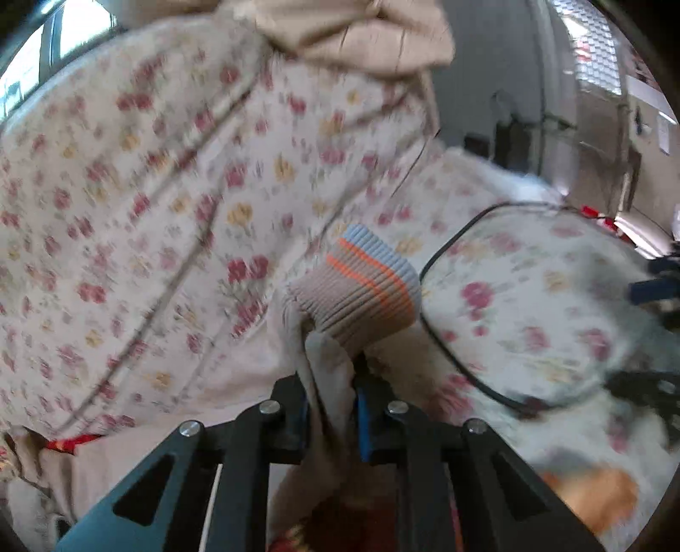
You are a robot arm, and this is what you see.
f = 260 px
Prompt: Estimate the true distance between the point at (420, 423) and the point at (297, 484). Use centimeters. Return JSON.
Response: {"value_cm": 5.4}

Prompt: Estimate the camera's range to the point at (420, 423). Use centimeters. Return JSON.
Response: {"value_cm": 6.7}

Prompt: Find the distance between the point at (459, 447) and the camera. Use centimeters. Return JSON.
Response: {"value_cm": 6.1}

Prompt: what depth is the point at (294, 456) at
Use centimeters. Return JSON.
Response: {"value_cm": 6.5}

